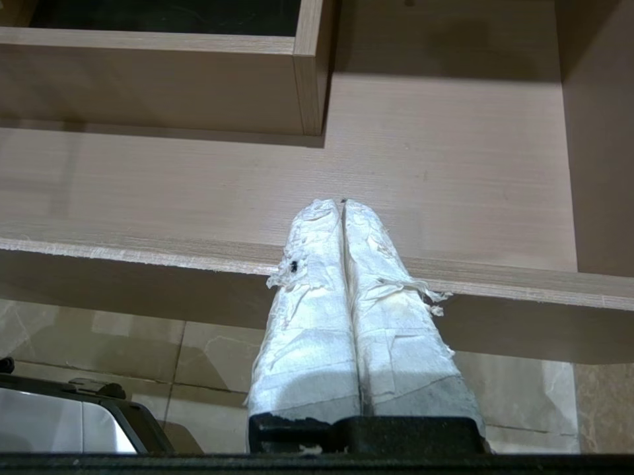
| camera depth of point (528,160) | 42.6 cm. |
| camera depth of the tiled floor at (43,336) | 62.6 cm. |
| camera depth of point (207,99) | 40.1 cm. |
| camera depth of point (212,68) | 36.1 cm. |
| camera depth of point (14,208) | 43.1 cm. |
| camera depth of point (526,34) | 47.6 cm. |
